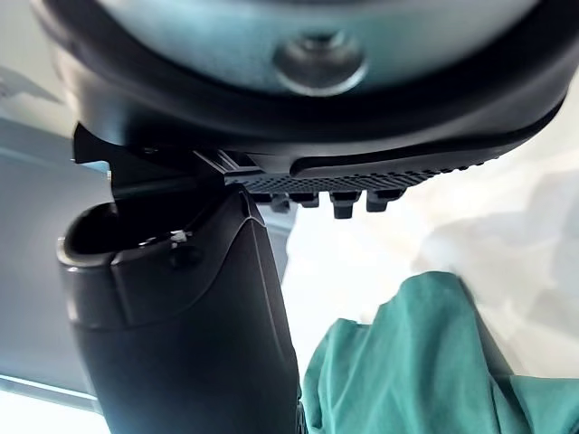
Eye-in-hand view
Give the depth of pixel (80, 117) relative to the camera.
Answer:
6.0 centimetres
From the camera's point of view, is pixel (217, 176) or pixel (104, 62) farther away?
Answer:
pixel (217, 176)
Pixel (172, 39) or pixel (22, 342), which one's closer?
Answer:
pixel (172, 39)
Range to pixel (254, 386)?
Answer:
6.8 centimetres
